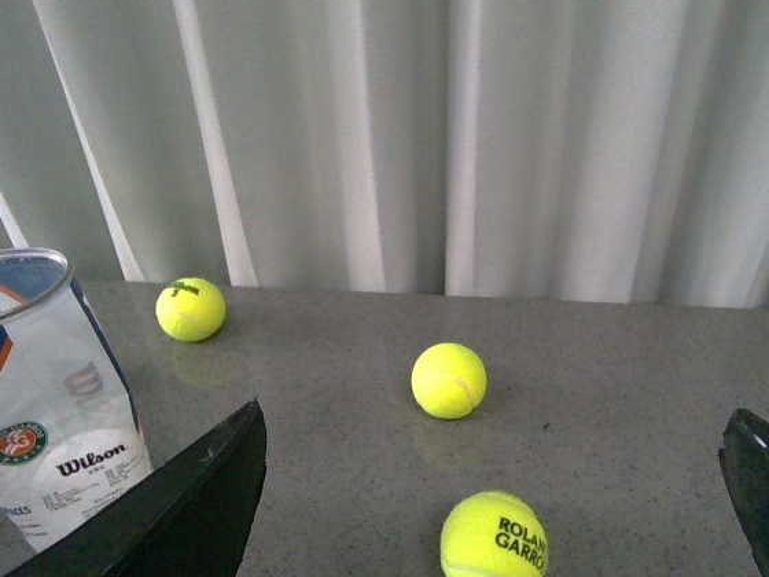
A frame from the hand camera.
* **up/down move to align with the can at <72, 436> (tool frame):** down: 0.14 m
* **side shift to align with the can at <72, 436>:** left: 0.20 m
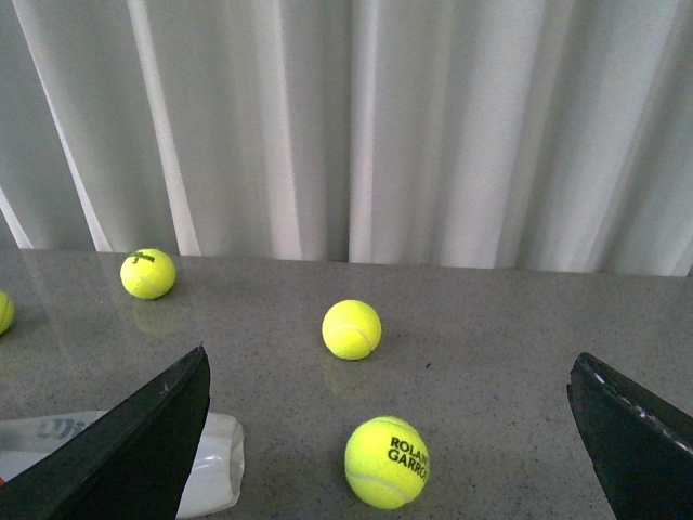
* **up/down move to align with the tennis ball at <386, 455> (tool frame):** down: 0.22 m
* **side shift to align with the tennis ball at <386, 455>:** right: 0.02 m
